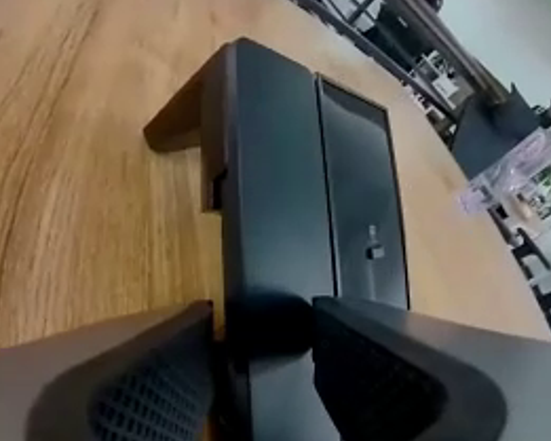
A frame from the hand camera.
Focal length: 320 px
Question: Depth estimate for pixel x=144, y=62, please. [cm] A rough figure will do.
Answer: Estimated at 21 cm.

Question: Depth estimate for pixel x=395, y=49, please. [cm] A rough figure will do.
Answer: Estimated at 192 cm.

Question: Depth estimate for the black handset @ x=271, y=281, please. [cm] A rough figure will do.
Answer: Estimated at 11 cm.

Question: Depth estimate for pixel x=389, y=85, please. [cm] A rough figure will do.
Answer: Estimated at 77 cm.

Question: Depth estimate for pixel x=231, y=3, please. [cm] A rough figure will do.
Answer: Estimated at 39 cm.

